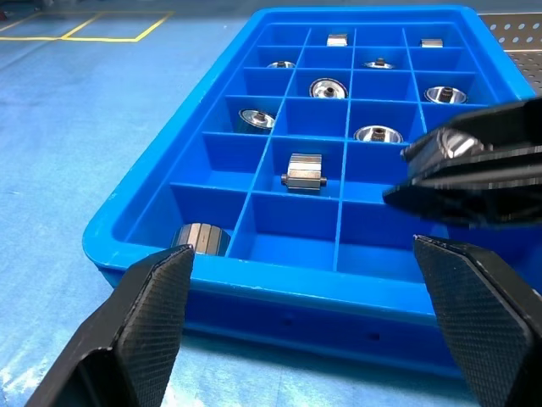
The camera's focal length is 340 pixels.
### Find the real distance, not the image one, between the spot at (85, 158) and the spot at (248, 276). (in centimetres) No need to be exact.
It comes to 25 centimetres.

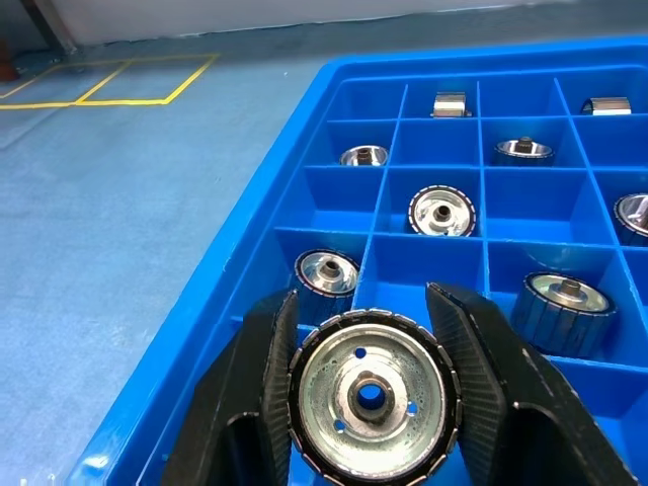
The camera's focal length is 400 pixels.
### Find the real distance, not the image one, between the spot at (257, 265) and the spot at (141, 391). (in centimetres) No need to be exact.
It comes to 8 centimetres.

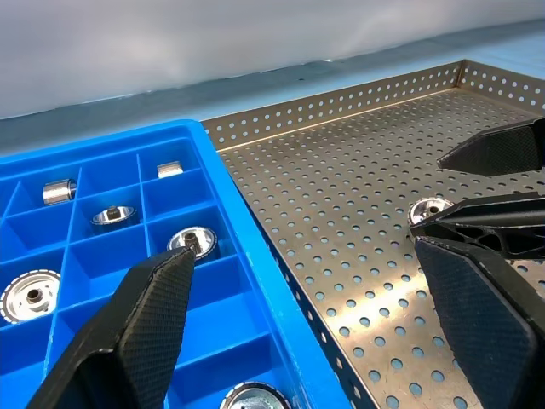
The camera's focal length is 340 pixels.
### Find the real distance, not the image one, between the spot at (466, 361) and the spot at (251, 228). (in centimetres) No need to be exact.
It comes to 13 centimetres.

